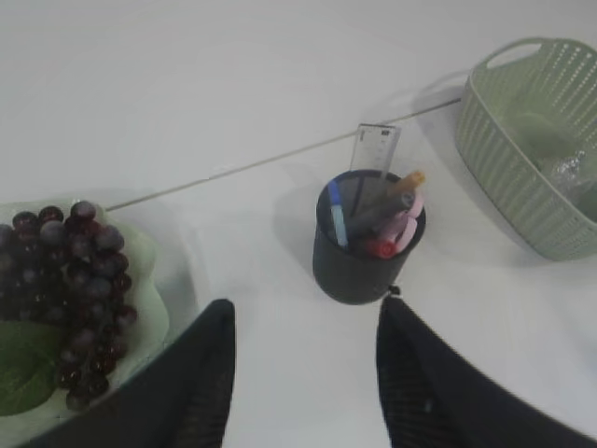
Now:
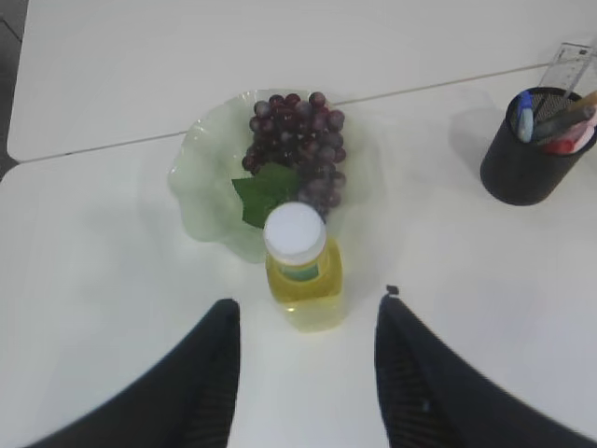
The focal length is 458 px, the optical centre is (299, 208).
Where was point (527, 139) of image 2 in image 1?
[342, 243]
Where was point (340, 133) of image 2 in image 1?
[122, 252]
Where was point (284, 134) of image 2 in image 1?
[28, 273]
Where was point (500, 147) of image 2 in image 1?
[320, 246]
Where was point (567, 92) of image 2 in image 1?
[383, 173]
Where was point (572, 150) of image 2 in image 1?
[395, 251]
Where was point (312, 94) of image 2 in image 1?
[75, 206]
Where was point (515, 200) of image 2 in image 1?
[352, 300]
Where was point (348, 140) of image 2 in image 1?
[135, 259]
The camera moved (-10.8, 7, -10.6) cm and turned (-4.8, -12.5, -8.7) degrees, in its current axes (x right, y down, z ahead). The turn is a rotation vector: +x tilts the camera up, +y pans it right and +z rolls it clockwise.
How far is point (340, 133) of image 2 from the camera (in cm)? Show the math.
Match in image 1: (122, 252)
Lens distortion: small
With the camera's turn undone = (122, 252) rotated by (4.8, 12.5, 8.7) degrees = (228, 194)
Parallax in x = 228 - 340 = -112 px
Pixels from centre = 228 - 299 = -71 px
Depth = (focal length · move right - pixels from centre · move ahead) / parallax = (458 · (-10.8) - (-71) · (-10.6)) / (-112) = (-4946.4 - 752.6) / (-112) = -5699 / (-112) = 50.9 cm
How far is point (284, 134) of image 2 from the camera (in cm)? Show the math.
Match in image 1: (28, 273)
Lens distortion: small
With the camera's turn undone = (28, 273) rotated by (4.8, 12.5, 8.7) degrees = (147, 200)
Parallax in x = 147 - 284 = -137 px
Pixels from centre = 147 - 299 = -152 px
Depth = (focal length · move right - pixels from centre · move ahead) / parallax = (458 · (-10.8) - (-152) · (-10.6)) / (-137) = (-4946.4 - 1611.2) / (-137) = -6557.6 / (-137) = 47.9 cm
